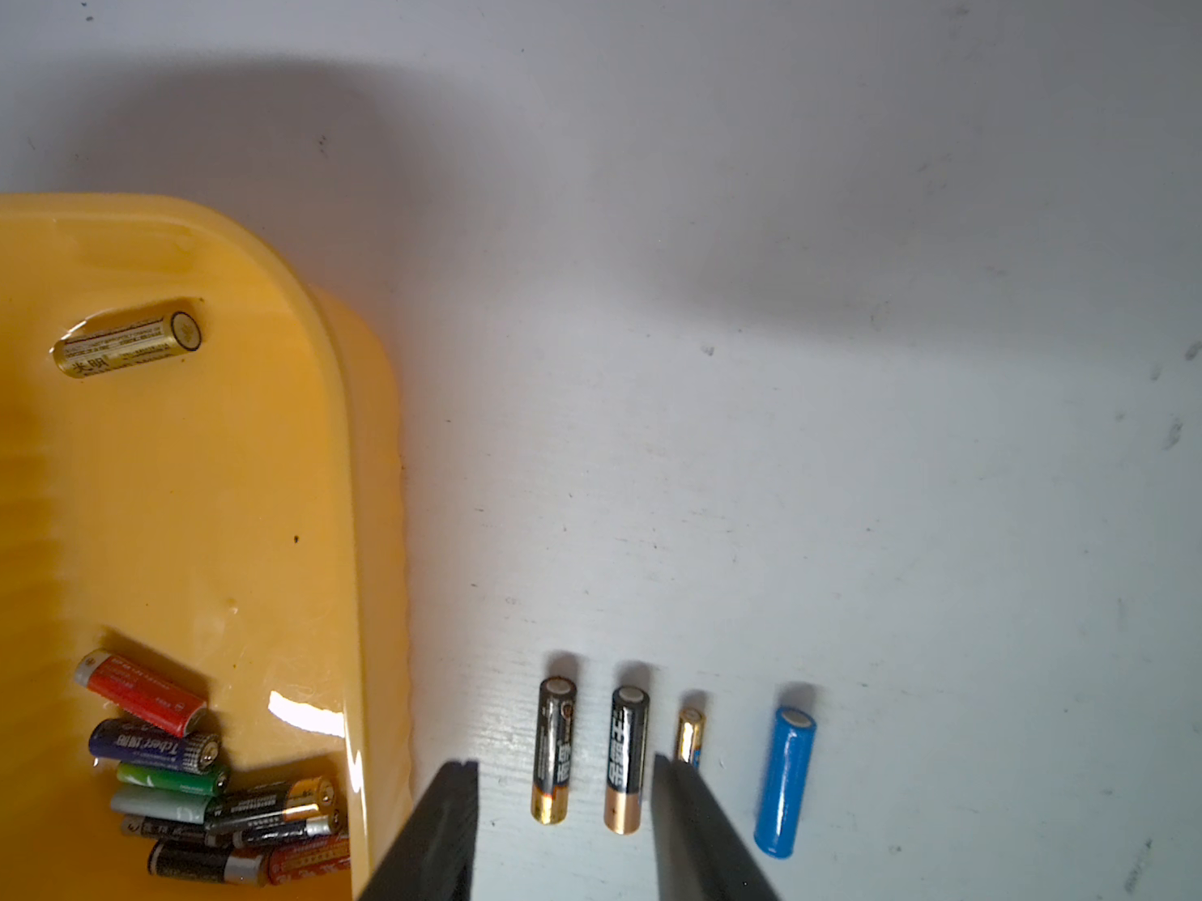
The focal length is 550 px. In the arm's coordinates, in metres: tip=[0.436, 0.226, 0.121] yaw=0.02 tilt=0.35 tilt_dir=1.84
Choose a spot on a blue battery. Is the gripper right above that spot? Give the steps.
Blue battery: pixel (786, 779)
Where the gripper would land: (585, 590)
Gap right in the picture ≈ 0.072 m
Gap up in the picture ≈ -0.058 m
Picture right, in the arm's axes = (cos(yaw), sin(yaw)) = (cos(0.02), sin(0.02)) = (1.000, 0.020)
Picture up, in the arm's axes = (-sin(yaw), cos(yaw)) = (-0.020, 1.000)
Move = gap right × picture right + gap up × picture up = 0.072 × (1.000, 0.020) + (-0.058) × (-0.020, 1.000) = (0.073, -0.057) m
Target = tip + move = (0.436, 0.226) + (0.073, -0.057) = (0.509, 0.169) m
Length of the move = √(0.073² + (-0.057)²) = 0.093 m
Lined up (within 0.02 m)? 0.093 ≥ 0.02, so no
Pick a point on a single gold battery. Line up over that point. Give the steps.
Single gold battery: pixel (125, 338)
Where the gripper would land: (585, 590)
Gap right in the picture ≈ -0.159 m
Gap up in the picture ≈ 0.083 m
Picture right, in the arm's axes = (cos(yaw), sin(yaw)) = (cos(0.02), sin(0.02)) = (1.000, 0.020)
Picture up, in the arm's axes = (-sin(yaw), cos(yaw)) = (-0.020, 1.000)
Move = gap right × picture right + gap up × picture up = -0.159 × (1.000, 0.020) + 0.083 × (-0.020, 1.000) = (-0.161, 0.080) m
Target = tip + move = (0.436, 0.226) + (-0.161, 0.080) = (0.275, 0.306) m
Length of the move = √((-0.161)² + 0.080²) = 0.180 m
Lined up already (within 0.02 m)? 0.180 ≥ 0.02, so no
